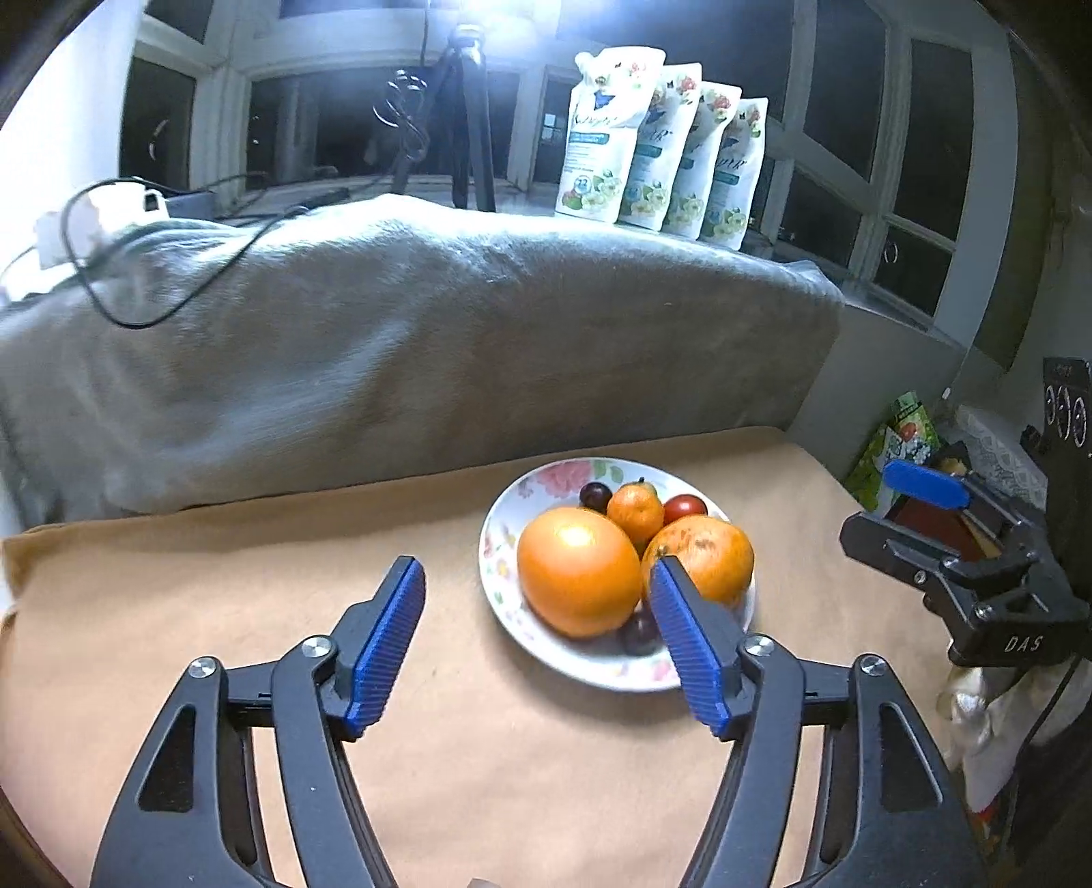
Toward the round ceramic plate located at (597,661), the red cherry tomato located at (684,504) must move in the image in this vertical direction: down.
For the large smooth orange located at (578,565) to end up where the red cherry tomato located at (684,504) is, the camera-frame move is 8 centimeters right, 2 centimeters up and 7 centimeters forward.
